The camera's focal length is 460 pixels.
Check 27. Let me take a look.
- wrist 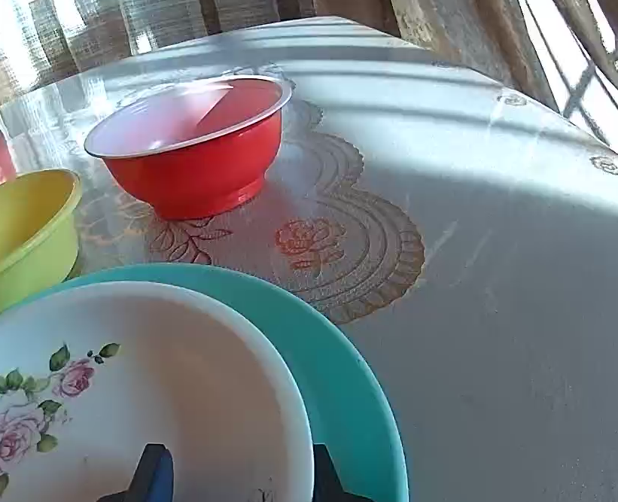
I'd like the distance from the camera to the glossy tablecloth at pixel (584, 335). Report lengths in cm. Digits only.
15.9
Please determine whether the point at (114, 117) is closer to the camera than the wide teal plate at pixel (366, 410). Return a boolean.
False
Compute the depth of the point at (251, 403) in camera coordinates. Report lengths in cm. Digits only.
12.0
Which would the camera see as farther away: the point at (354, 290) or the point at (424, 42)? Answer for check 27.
point at (424, 42)
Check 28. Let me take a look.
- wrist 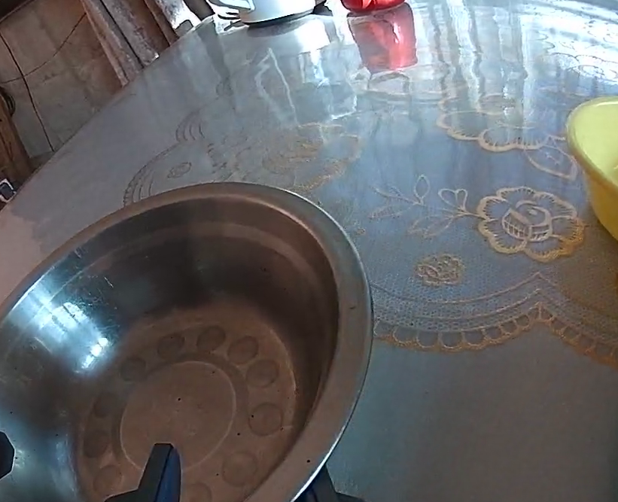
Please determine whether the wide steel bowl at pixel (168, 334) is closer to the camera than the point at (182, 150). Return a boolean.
True
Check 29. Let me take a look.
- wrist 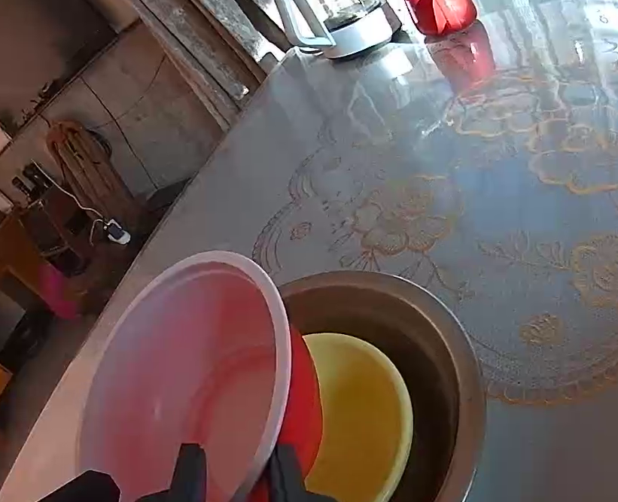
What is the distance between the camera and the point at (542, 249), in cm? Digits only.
24.8
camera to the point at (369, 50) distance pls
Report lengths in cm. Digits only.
63.5
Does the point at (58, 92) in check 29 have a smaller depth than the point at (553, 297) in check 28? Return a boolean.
False
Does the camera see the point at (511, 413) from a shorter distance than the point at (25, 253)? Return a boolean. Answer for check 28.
True
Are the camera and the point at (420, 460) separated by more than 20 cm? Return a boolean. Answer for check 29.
False
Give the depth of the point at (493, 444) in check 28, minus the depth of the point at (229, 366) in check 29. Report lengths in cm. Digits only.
-3.7
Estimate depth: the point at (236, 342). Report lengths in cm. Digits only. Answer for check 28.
18.4
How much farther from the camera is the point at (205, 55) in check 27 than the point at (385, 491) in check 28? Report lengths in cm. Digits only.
48.4
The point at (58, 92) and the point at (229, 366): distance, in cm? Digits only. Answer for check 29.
183.8
